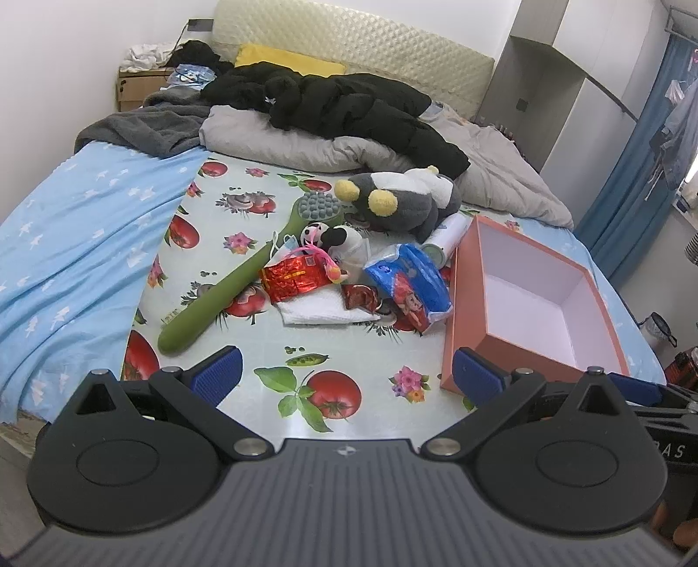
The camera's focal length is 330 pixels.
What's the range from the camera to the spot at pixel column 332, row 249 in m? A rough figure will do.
0.52
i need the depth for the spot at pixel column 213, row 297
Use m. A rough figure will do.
0.41
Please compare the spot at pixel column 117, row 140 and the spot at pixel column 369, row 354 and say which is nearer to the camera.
spot at pixel column 369, row 354
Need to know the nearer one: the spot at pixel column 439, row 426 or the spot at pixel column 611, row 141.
spot at pixel column 439, row 426
